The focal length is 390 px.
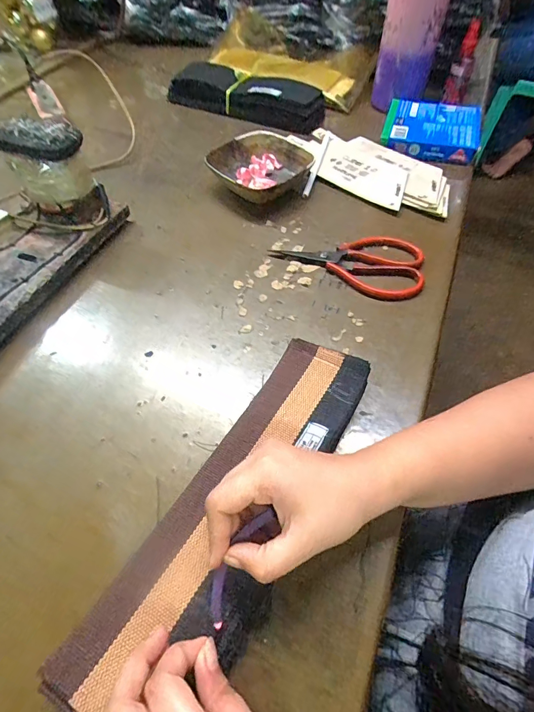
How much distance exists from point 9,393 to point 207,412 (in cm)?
19.2

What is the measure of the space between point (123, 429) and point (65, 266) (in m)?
0.22

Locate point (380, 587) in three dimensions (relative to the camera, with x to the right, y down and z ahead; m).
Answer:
(0.079, 0.162, 0.271)

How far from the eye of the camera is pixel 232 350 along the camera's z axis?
1.288 ft

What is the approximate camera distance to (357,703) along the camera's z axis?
240mm

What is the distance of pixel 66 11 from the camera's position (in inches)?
32.95

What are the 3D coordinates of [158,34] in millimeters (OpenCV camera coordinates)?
(-252, -750, 902)

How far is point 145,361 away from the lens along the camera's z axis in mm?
389

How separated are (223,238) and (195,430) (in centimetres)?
26.2

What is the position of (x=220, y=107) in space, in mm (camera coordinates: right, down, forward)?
(-84, -444, 691)

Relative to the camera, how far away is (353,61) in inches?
30.65

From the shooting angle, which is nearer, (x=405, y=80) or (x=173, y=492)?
(x=173, y=492)

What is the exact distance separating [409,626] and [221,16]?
1101mm

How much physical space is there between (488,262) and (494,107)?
2.057 feet

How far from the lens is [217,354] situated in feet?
1.28

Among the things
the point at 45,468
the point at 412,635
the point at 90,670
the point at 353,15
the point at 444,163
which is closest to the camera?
the point at 90,670

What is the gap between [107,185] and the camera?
0.57 meters

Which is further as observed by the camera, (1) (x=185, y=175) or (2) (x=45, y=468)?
(1) (x=185, y=175)

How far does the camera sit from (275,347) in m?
0.40

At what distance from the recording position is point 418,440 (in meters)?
0.28

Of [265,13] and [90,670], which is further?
[265,13]

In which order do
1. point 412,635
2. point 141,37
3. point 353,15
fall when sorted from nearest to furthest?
point 412,635, point 353,15, point 141,37

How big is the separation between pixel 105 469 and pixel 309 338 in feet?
0.74
